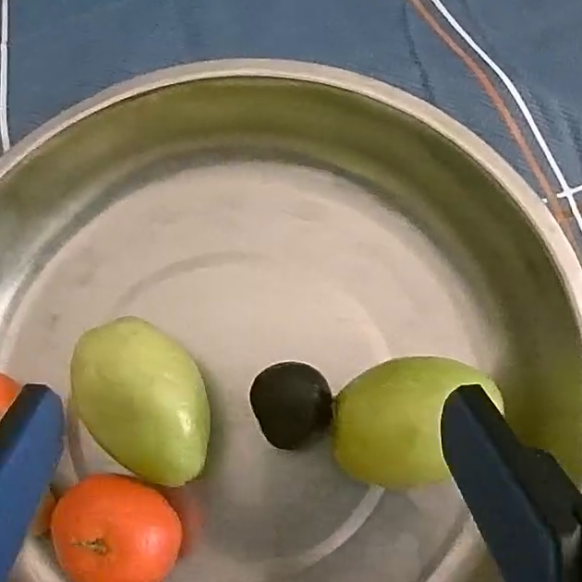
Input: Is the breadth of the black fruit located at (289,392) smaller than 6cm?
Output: Yes
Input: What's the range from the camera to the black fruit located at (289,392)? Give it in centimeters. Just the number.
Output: 16.2
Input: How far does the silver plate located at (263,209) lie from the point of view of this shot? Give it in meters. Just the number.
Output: 0.208
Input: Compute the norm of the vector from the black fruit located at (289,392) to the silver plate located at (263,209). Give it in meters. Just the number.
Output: 0.072
